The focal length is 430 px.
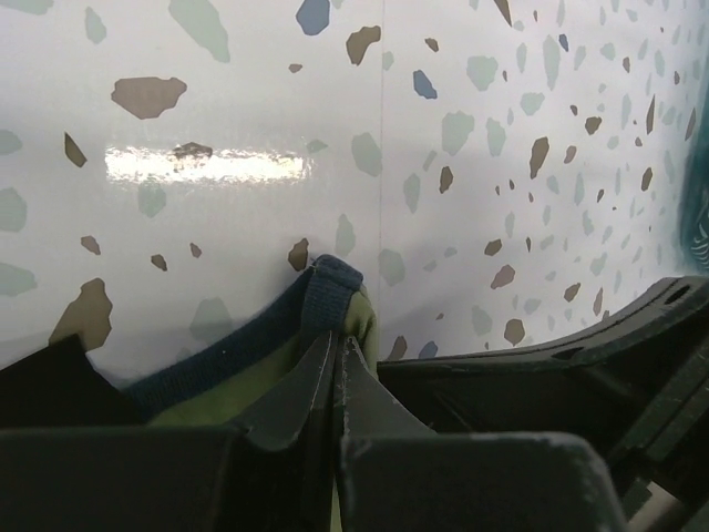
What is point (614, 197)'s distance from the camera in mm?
298

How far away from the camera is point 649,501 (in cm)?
10.6

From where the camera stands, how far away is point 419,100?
0.186 meters

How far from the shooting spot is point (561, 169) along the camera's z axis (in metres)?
0.255

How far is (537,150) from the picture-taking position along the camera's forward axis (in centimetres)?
24.0

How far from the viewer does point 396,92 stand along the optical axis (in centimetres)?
17.9

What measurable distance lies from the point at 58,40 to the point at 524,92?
20.2 centimetres

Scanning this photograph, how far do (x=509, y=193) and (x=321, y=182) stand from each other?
0.378 ft

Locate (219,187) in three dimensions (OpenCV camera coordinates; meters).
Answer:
(-0.048, -0.027, 0.145)

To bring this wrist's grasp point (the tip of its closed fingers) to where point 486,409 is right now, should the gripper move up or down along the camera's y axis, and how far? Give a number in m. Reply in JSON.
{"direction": "down", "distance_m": 0.021}

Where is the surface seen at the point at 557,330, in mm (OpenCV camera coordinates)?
(130, 41, 285)

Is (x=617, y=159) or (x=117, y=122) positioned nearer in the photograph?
(x=117, y=122)

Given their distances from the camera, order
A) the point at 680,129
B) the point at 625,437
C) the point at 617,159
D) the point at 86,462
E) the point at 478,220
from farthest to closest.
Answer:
1. the point at 680,129
2. the point at 617,159
3. the point at 478,220
4. the point at 625,437
5. the point at 86,462

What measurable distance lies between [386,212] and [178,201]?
0.277ft

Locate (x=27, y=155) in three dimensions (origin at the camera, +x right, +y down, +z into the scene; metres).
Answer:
(-0.090, -0.030, 0.114)

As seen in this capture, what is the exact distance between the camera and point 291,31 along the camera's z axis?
0.490 ft

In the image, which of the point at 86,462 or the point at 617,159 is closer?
the point at 86,462

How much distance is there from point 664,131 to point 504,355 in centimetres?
28.5

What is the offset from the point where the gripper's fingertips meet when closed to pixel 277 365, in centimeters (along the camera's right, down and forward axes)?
(-2.4, 1.2, 1.4)

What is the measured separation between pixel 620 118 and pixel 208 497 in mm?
335

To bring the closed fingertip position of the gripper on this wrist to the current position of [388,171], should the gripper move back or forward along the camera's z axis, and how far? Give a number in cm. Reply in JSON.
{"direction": "forward", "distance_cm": 3.5}

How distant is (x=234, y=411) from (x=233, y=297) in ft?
0.136

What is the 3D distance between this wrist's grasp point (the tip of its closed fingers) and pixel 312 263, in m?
0.035

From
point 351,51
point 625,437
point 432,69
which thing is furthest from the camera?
point 432,69

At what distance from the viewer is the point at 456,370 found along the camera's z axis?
14.4cm

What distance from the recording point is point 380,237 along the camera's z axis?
0.614 ft

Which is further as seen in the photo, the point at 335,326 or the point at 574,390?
the point at 335,326
